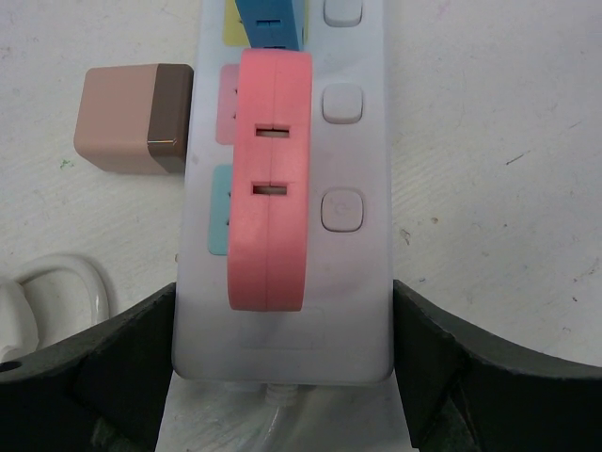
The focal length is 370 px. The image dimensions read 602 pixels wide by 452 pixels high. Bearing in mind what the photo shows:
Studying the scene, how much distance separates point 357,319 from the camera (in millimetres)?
123

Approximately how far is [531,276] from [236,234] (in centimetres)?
13.4

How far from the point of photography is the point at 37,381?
0.065 m

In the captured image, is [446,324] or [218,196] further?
[218,196]

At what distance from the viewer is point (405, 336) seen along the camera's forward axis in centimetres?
12.1

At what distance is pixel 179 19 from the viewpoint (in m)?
0.182

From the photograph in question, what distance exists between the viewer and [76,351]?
0.083 metres

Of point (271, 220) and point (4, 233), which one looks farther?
point (4, 233)

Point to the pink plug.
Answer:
(268, 188)

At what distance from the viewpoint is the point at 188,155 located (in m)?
0.135

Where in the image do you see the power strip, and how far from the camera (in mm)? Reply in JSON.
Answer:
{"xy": [362, 282], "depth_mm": 125}

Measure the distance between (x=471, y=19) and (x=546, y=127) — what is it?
6.5 cm

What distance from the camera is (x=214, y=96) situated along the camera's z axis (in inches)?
5.43

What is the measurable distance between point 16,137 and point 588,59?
0.905 ft

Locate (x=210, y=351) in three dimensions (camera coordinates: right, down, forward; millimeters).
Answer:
(-32, 41, 122)

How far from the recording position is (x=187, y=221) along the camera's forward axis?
13.0 centimetres

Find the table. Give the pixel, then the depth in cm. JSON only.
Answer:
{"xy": [489, 141], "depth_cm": 16.8}

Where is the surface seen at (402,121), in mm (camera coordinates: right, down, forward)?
(44, -50, 170)

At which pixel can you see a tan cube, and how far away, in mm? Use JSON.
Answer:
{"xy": [132, 118], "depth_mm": 143}

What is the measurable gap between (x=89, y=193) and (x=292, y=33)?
11.5cm

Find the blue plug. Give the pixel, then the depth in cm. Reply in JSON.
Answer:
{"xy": [273, 24], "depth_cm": 11.9}

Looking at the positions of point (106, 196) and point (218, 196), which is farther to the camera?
point (106, 196)
